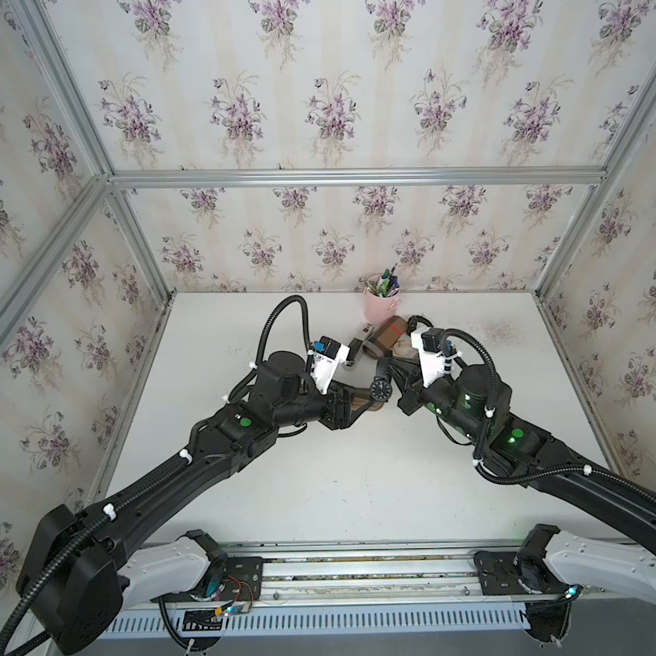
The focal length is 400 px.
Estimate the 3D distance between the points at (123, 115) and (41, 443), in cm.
69.6
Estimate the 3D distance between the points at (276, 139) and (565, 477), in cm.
86.9
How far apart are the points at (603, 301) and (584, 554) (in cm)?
66.5
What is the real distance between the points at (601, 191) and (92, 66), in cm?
116.4
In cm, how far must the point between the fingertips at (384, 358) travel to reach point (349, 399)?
11.1
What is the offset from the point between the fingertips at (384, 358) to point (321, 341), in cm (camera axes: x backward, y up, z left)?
4.3, 3.1, 11.1
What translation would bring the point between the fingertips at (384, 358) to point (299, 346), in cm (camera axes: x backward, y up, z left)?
6.0, 2.3, 14.5
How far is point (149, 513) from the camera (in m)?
0.442
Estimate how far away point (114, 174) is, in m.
0.933
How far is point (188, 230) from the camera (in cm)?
109.2
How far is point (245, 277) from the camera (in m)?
1.203
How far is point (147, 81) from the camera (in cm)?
81.5
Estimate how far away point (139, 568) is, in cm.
49.9
